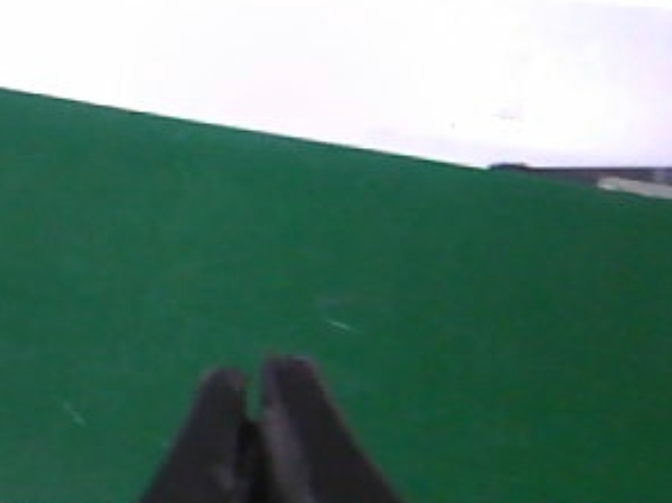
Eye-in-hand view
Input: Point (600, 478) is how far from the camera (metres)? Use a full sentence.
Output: Seen from the camera, point (600, 478) lies at a depth of 0.317 metres.
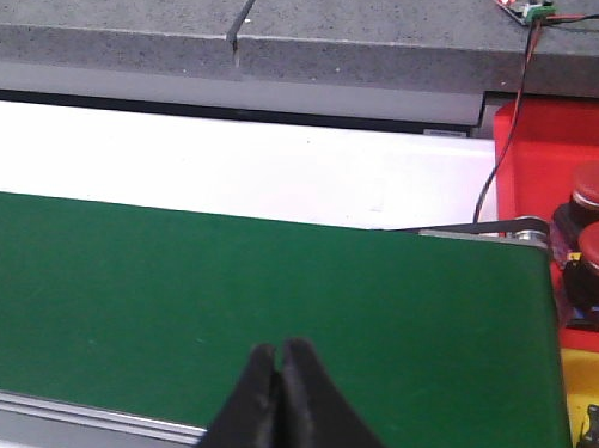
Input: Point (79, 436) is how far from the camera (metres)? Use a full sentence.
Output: Seen from the camera, point (79, 436) lies at a depth of 0.369 metres.
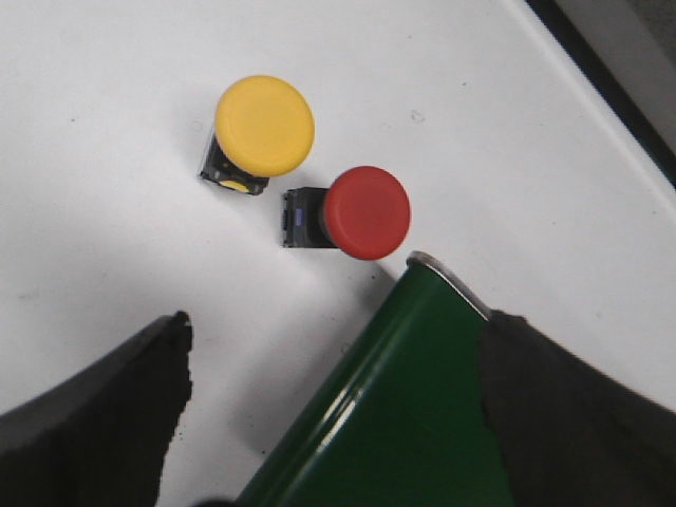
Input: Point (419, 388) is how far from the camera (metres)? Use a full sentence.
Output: Seen from the camera, point (419, 388) lies at a depth of 0.221 metres.
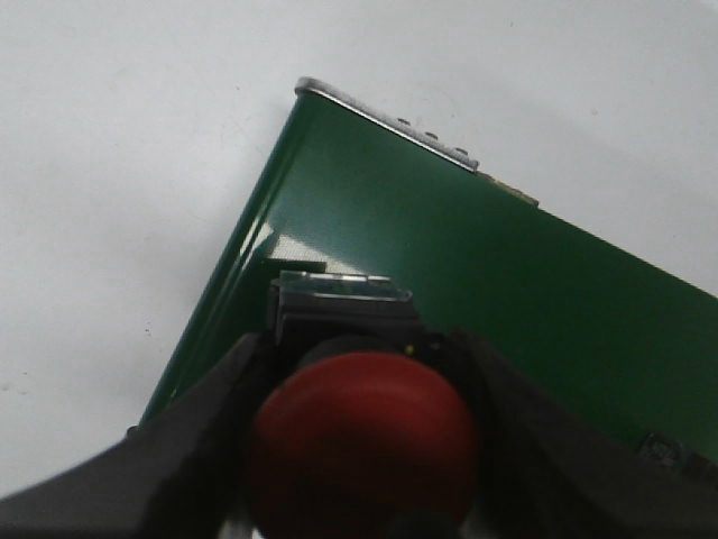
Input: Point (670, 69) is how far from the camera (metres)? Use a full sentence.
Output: Seen from the camera, point (670, 69) lies at a depth of 0.331 metres.
